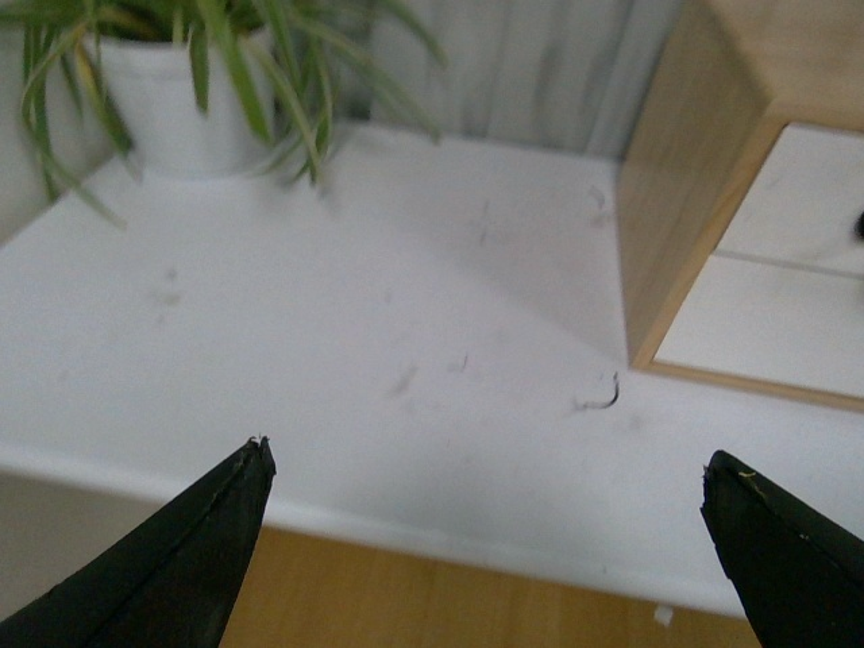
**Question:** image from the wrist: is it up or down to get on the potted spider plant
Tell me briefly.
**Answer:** Should be up.

